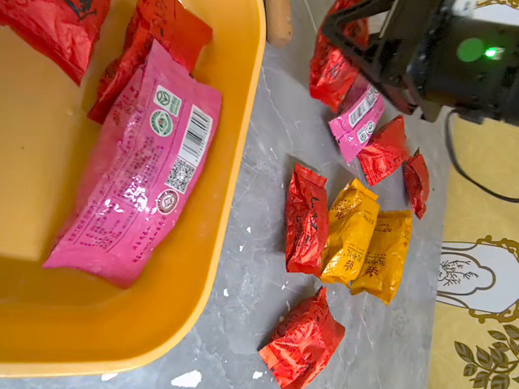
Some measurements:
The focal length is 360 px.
(1) With an aperture of 2.3 inches, is the gripper wide enough for the red tea bag at [308, 195]? Answer in JSON.
Solution: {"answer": true}
(2) To put the red tea bag at [308, 195] where the pink tea bag at [138, 180] is, should it go right or left in the photo? Answer in JSON.
Solution: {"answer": "left"}
(3) To reach where the pink tea bag at [138, 180] sits, must the red tea bag at [308, 195] move closer to the camera or farther from the camera? Answer in JSON.
Solution: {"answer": "closer"}
